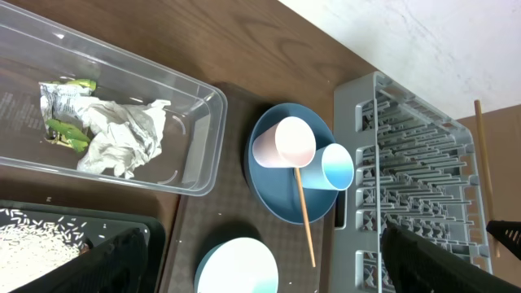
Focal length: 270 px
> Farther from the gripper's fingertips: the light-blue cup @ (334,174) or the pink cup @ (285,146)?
the light-blue cup
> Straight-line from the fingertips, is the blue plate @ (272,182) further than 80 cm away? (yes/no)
no
